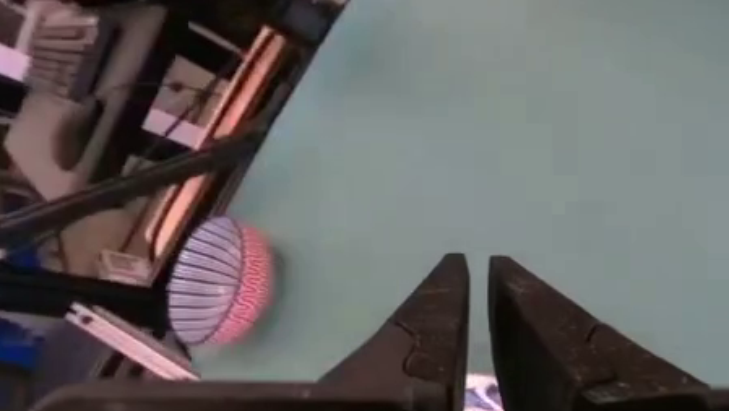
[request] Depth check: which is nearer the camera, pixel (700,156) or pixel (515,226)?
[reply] That would be pixel (700,156).
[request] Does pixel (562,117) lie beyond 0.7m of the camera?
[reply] no
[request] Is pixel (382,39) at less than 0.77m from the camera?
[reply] yes
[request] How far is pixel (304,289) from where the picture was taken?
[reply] Depth: 0.490m.
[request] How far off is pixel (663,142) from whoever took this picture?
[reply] That's 0.291m.
